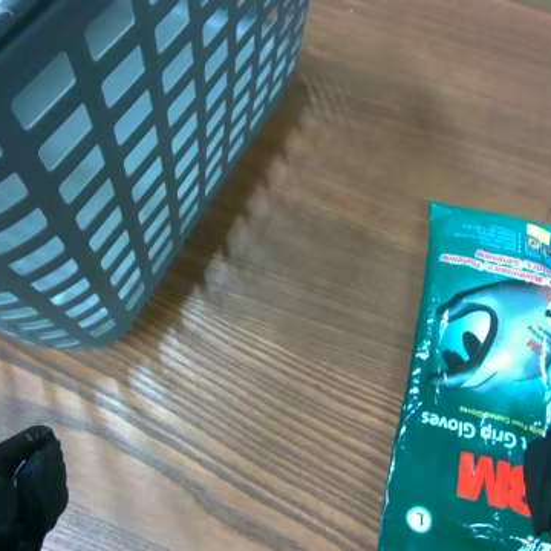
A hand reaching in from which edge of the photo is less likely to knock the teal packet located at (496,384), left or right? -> left
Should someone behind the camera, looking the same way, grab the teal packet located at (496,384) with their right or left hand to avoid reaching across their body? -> right
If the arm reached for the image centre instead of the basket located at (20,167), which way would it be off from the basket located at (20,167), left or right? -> right
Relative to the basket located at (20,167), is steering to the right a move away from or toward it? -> away from
